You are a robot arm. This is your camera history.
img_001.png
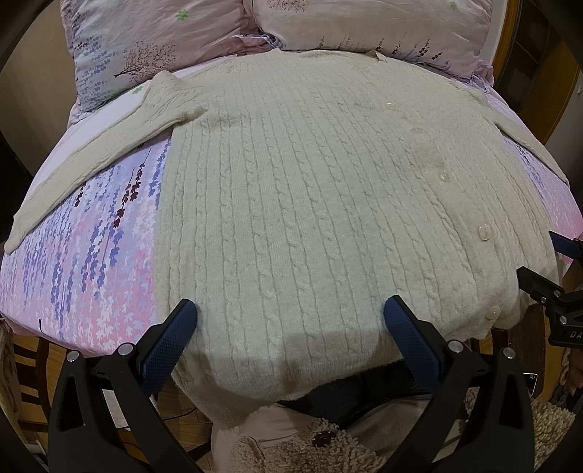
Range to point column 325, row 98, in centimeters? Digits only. 19.8
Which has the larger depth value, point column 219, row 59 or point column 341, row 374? point column 219, row 59
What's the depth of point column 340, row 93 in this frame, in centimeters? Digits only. 20.4
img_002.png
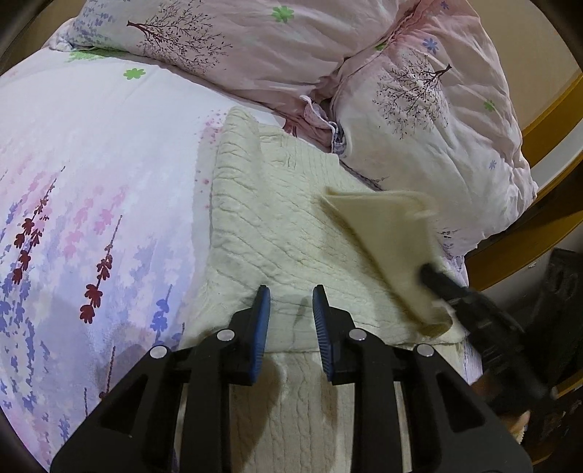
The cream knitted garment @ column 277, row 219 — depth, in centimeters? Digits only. 14.9
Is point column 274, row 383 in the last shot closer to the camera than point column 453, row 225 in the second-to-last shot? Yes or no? Yes.
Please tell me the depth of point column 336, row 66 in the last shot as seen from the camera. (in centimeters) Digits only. 23.0
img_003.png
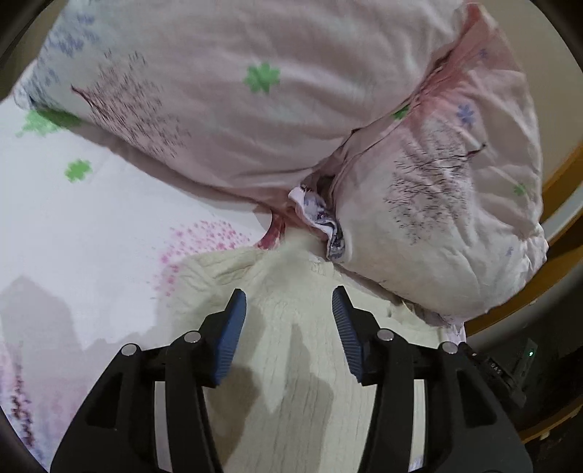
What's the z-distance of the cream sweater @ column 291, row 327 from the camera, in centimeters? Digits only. 16.4
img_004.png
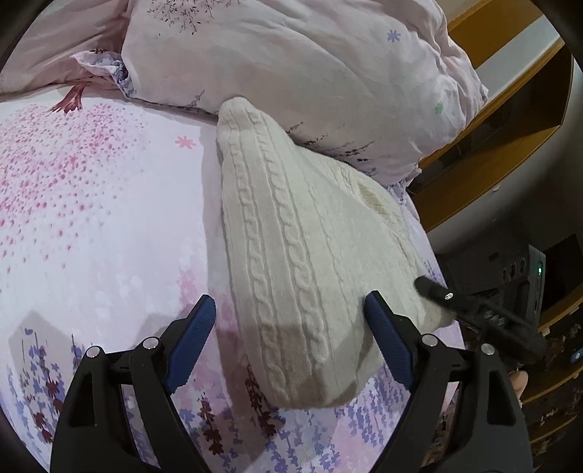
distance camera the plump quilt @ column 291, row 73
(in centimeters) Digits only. 17.0
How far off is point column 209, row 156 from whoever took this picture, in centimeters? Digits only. 18.2
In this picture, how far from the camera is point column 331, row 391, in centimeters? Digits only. 9.0
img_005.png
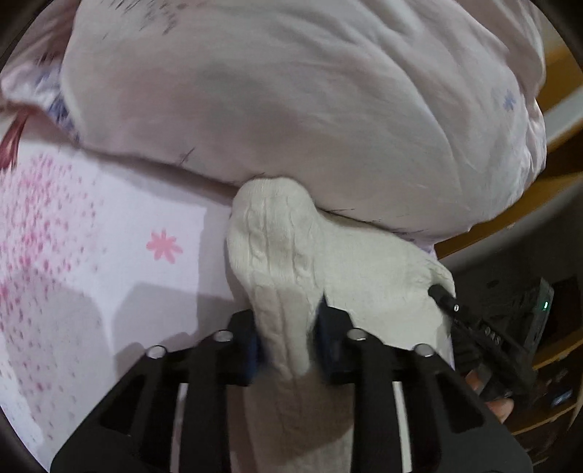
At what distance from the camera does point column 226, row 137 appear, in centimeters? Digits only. 9.6
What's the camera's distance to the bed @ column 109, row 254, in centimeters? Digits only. 8.3
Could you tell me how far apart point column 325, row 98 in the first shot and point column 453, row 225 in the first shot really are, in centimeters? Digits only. 17.1
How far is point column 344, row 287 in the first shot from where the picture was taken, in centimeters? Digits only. 11.2
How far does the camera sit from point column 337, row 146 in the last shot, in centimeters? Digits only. 10.1
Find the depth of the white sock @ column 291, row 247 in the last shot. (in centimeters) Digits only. 11.6
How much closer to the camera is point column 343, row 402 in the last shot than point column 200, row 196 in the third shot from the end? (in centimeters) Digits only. 11.4
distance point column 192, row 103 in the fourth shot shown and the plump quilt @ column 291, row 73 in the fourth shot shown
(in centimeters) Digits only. 10.4
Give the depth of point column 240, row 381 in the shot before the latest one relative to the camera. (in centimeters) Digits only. 10.6
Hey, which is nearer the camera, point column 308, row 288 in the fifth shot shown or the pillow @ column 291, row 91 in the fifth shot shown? pillow @ column 291, row 91 in the fifth shot shown
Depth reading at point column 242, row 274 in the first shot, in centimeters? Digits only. 11.7
